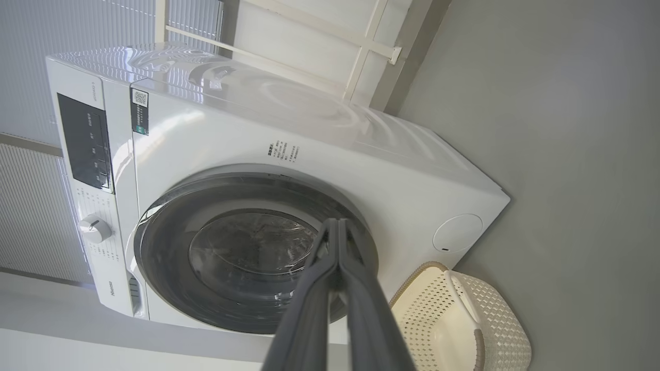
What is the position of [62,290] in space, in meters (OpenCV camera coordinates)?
(-1.634, 0.655, 1.460)

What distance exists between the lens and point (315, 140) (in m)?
0.389

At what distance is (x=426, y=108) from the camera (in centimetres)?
83.6

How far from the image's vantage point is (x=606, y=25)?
385mm

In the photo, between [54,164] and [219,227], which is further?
[54,164]

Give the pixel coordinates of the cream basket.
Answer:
(459,319)

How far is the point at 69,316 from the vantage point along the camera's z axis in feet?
4.402

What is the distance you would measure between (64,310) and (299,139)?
1.939m

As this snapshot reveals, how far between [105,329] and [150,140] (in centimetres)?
163.2

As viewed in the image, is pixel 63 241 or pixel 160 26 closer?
pixel 160 26

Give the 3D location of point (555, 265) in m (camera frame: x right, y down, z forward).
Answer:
(0.359, 0.129, 0.388)

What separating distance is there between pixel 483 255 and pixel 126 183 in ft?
2.246

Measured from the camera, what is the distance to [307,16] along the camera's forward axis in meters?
0.880

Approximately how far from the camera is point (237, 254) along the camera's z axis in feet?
1.753

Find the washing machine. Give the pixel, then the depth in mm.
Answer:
(330, 139), 407 mm

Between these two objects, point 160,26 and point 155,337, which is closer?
point 160,26

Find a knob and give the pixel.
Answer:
(94, 229)

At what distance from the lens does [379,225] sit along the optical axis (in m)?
0.482

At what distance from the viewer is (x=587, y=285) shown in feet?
1.118

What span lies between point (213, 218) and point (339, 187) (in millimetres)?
226
